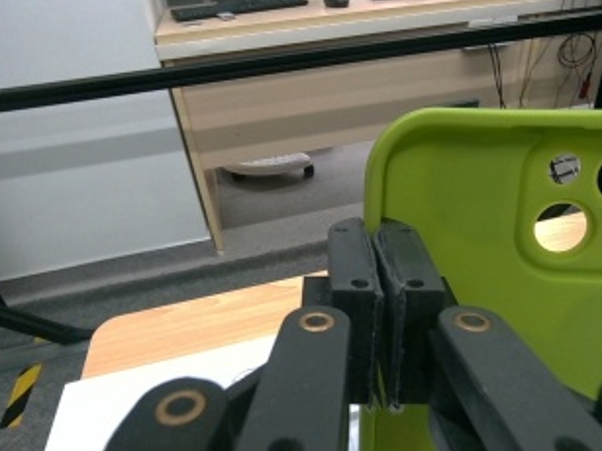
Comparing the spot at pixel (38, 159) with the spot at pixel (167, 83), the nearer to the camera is the spot at pixel (167, 83).
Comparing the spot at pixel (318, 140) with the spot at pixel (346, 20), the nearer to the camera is the spot at pixel (346, 20).
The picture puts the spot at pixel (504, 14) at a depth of 1.31 metres.
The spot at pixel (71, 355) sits 1.31 metres from the camera.
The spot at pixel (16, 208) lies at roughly 1.35 metres from the camera.
